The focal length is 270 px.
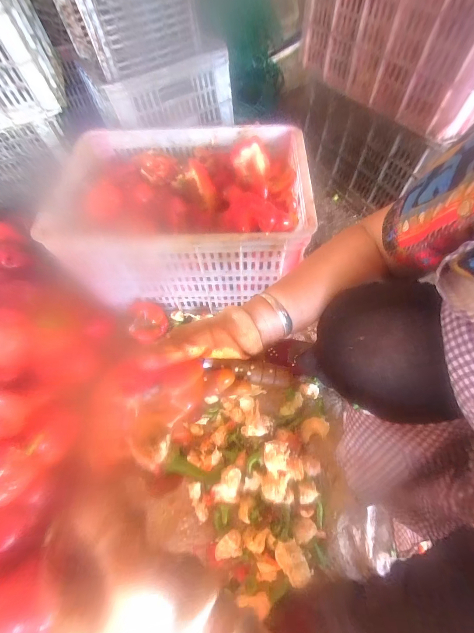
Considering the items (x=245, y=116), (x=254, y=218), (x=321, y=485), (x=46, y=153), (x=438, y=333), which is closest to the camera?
(x=438, y=333)

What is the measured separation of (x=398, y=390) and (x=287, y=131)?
0.628 meters

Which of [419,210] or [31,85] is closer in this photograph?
[419,210]

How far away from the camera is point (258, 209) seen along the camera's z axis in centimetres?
47.5

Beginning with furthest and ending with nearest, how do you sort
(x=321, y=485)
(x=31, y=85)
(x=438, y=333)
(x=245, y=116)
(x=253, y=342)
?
(x=245, y=116) > (x=31, y=85) > (x=321, y=485) > (x=253, y=342) > (x=438, y=333)

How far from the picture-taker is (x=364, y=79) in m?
0.647

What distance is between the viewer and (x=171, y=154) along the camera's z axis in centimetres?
64.9

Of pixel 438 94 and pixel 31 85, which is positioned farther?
pixel 31 85

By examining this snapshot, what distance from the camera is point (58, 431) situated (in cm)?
53.9

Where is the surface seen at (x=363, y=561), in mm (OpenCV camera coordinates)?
(228, 441, 480)

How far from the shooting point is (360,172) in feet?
2.663

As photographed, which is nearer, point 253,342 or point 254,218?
point 253,342

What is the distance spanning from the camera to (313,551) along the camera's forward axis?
0.471 meters

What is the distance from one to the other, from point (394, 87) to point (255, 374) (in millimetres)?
733

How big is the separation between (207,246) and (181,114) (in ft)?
1.766

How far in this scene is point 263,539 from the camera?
1.530ft

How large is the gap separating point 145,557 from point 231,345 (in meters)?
0.166

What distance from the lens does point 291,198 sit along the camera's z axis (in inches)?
23.23

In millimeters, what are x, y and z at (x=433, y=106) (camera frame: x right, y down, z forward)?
(408, -435, 551)

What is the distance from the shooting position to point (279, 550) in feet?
1.416

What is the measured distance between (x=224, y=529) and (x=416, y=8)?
1.020 meters

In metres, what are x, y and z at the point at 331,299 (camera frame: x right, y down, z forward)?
(0.106, -0.019, 0.299)

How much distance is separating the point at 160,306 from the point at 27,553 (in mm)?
508
